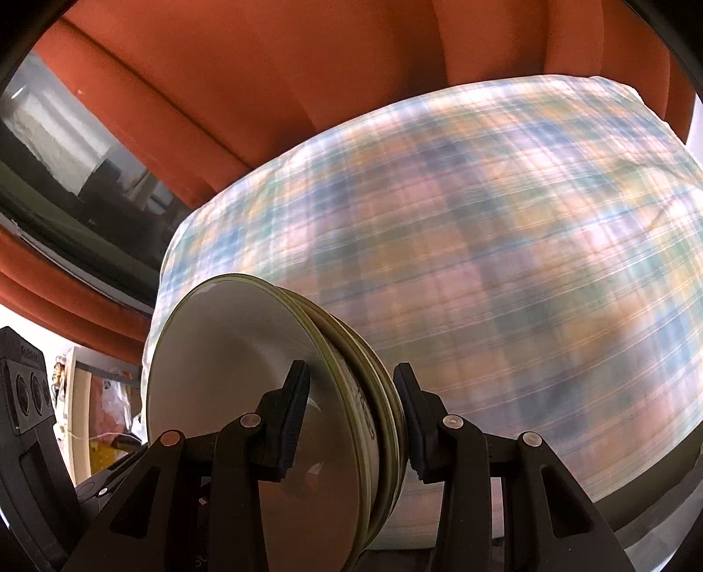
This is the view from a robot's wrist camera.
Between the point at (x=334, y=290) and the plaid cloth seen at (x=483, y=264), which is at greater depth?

The point at (x=334, y=290) sits farther back.

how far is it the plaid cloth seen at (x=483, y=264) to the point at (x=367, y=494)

Estimated: 223 mm.

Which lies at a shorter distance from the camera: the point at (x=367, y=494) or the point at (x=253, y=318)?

The point at (x=367, y=494), it seems.

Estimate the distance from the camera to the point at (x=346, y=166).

363 mm from the camera.

